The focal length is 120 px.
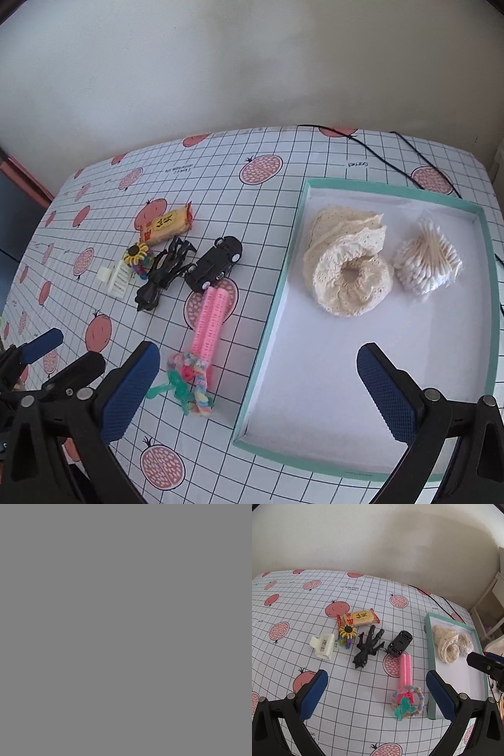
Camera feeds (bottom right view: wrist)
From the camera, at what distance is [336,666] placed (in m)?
0.231

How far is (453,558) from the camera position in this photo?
376mm

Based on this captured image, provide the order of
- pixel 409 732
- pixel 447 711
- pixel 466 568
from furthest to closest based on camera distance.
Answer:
1. pixel 466 568
2. pixel 409 732
3. pixel 447 711

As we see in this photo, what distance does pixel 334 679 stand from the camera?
0.214 metres

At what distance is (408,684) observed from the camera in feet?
0.689

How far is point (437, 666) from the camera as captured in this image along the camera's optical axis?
26.7cm

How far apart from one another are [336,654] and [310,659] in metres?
0.062

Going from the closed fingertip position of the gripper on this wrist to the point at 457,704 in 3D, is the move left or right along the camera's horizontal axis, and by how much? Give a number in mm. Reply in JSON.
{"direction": "right", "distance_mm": 57}

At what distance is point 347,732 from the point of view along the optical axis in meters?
0.155

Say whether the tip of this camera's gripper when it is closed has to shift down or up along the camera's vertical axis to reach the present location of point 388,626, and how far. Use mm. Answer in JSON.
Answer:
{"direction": "up", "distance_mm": 52}

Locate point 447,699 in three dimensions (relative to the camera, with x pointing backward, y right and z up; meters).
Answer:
(-0.065, 0.051, -0.050)

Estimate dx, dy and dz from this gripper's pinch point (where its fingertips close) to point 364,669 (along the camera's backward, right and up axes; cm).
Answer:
(-11.1, -2.5, -3.9)

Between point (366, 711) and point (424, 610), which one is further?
point (424, 610)

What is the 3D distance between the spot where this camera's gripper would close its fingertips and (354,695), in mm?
120

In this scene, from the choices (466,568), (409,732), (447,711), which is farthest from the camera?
(466,568)

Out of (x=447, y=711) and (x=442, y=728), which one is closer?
(x=447, y=711)

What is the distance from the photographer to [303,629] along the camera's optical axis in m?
0.265

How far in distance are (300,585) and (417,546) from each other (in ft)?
1.605

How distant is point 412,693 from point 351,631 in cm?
17.1

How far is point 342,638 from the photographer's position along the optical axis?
9.30 inches

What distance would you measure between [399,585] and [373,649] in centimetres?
31.3

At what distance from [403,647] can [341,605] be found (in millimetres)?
213

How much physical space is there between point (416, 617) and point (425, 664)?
152 millimetres

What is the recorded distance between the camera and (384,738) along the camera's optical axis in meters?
0.157

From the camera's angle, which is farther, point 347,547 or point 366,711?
point 347,547

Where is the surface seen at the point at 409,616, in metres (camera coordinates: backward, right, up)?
(-0.356, 0.096, 0.043)

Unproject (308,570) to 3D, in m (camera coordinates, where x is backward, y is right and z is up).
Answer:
(-0.431, -0.314, 0.276)
